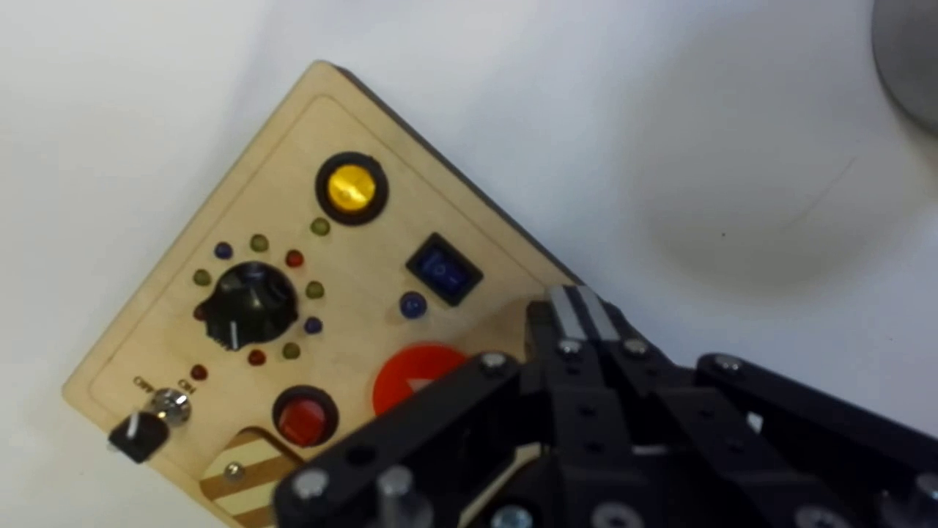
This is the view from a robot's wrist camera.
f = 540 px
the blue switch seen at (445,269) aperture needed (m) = 0.02
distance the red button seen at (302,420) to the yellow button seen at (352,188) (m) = 0.08
